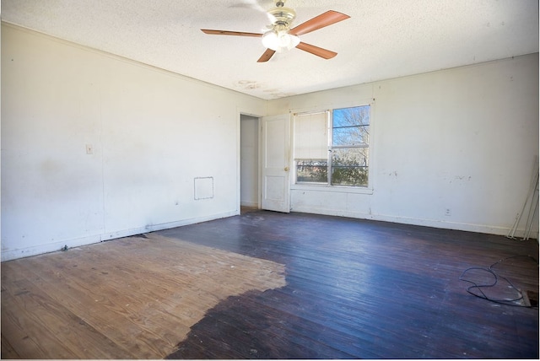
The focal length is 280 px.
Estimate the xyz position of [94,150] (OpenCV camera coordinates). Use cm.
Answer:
(-243, -41, 385)

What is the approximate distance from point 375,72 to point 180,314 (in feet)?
15.1

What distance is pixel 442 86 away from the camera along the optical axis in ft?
15.3

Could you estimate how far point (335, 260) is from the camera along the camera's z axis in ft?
10.6

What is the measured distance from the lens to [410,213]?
5.04 m

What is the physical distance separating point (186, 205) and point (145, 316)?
3.18m

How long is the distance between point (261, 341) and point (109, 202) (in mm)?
3309

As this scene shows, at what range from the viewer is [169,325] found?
1927 mm

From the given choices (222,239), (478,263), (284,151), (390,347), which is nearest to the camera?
(390,347)

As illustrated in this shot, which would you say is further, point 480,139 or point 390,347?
point 480,139

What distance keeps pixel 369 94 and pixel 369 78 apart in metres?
0.36

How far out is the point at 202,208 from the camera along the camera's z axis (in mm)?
5426

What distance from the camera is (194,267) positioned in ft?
9.87

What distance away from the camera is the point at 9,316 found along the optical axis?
2008mm

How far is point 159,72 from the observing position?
15.0ft

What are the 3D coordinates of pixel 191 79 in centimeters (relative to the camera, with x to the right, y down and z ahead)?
(-142, -184, 507)

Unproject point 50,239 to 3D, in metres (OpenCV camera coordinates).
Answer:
(-2.76, 0.74, 3.49)

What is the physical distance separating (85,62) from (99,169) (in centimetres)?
144

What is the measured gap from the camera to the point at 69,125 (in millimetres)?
3607

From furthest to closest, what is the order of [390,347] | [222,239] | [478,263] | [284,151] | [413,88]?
[284,151]
[413,88]
[222,239]
[478,263]
[390,347]

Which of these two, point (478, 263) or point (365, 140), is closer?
point (478, 263)

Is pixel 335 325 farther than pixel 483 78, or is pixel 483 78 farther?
pixel 483 78

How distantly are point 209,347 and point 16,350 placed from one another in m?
1.14
